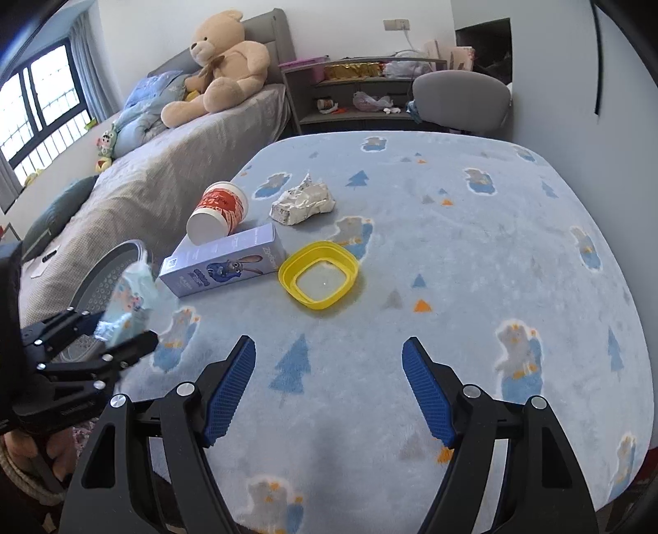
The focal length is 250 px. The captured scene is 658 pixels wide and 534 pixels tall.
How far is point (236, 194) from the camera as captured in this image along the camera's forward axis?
310mm

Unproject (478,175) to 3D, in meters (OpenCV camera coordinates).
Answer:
(0.247, -0.167, 0.345)

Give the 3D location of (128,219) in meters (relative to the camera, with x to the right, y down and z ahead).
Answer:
(-0.596, -0.165, 0.557)

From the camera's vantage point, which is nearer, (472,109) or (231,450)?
(231,450)

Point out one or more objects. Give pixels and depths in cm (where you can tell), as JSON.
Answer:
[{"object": "grey chair", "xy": [461, 99], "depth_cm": 59.6}, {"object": "yellow lid ring", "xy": [319, 273]}, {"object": "tipped paper cup", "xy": [218, 212], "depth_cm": 27.0}, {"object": "teddy bear", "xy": [222, 62]}, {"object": "purple carton", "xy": [224, 265], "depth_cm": 25.6}, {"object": "crumpled paper wad", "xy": [302, 203], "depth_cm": 29.7}]

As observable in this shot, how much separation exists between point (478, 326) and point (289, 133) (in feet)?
5.378

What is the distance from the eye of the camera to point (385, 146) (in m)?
0.452

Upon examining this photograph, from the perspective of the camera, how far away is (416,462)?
13.5cm

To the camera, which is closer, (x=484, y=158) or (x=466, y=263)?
(x=466, y=263)

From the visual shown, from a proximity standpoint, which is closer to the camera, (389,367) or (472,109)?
(389,367)

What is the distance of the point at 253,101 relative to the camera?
3.451 ft

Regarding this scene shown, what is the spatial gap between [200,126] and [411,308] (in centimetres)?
106.1

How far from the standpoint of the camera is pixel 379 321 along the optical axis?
0.217m

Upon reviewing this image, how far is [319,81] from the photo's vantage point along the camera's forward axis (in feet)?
4.134

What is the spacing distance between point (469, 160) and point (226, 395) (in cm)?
49.1

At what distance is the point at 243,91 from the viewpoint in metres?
0.984

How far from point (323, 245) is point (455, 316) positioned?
0.501 feet

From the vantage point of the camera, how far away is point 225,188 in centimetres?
30.3
